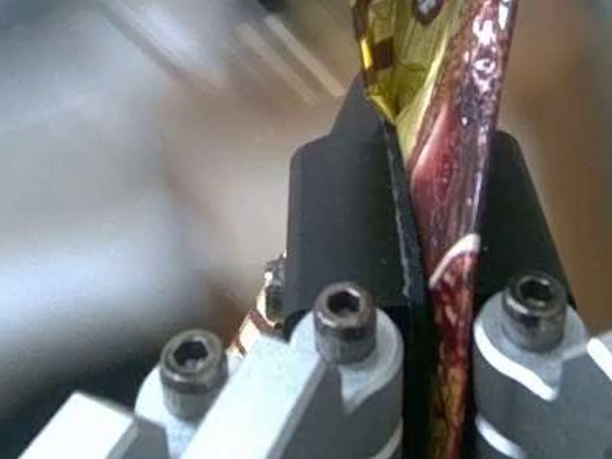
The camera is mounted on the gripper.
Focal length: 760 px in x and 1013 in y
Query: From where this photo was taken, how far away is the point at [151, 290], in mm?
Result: Somewhere near 870 mm.
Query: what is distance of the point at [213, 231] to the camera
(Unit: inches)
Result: 32.3 in, roughly.
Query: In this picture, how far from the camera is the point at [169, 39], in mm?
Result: The point at [169, 39] sits about 865 mm away.
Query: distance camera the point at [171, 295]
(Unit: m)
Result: I'd say 0.881 m.
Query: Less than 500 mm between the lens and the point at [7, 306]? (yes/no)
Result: No
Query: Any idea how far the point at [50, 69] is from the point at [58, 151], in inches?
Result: approx 2.5 in
